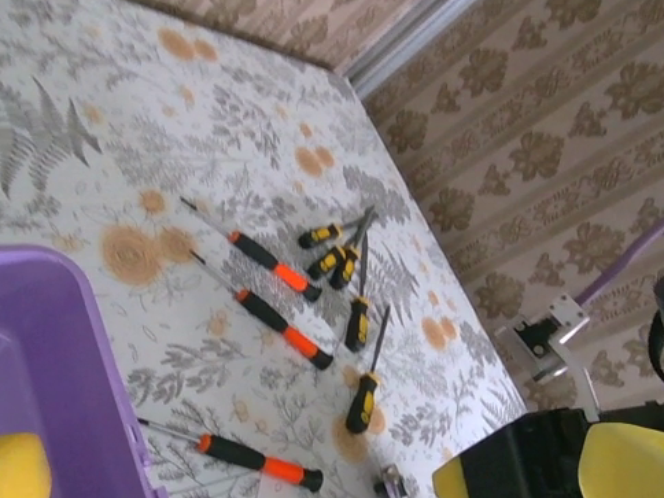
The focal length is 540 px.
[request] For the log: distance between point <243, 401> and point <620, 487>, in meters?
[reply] My estimate is 0.308 m.
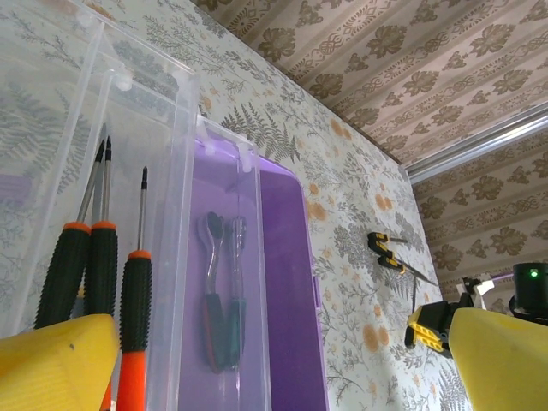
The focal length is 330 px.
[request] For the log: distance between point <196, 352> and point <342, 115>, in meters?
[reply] My estimate is 0.612 m.
